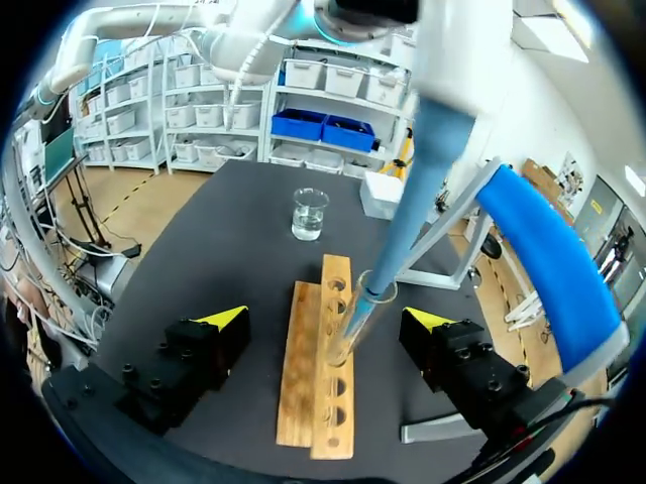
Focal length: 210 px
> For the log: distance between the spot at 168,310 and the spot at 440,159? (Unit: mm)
362
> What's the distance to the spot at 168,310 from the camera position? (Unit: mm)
243
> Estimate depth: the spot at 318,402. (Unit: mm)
142
